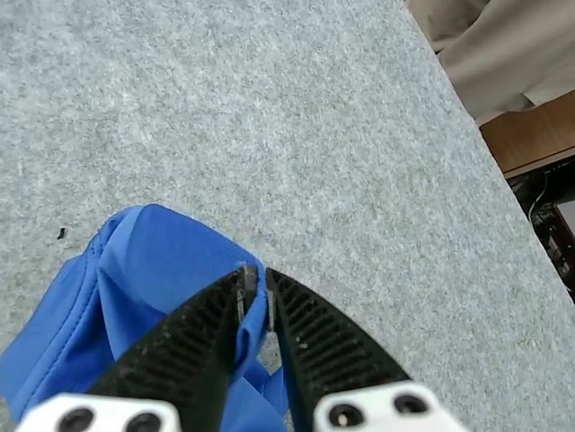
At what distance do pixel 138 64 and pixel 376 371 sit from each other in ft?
0.972

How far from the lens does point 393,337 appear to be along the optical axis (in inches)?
13.24

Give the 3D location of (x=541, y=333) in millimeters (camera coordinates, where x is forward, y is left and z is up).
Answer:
(396, -257, -119)

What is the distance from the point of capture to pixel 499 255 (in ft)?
1.333

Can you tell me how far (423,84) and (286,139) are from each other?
0.610 feet

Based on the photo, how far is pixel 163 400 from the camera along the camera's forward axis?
0.082m

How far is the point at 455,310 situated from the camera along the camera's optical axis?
36.8 cm

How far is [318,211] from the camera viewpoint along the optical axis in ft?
1.119

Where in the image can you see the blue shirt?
[152,270]

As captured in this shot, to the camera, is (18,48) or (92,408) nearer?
(92,408)

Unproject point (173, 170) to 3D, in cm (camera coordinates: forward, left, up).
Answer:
(30.1, 7.5, 2.9)

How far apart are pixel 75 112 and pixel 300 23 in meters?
0.226

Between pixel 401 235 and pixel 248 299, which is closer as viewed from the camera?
pixel 248 299

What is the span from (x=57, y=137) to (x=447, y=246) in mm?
338

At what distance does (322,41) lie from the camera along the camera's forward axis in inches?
15.70

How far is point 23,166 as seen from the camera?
0.859 feet

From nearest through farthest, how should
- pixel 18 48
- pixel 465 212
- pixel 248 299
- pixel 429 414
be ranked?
pixel 429 414
pixel 248 299
pixel 18 48
pixel 465 212

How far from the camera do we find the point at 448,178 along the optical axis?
16.12 inches
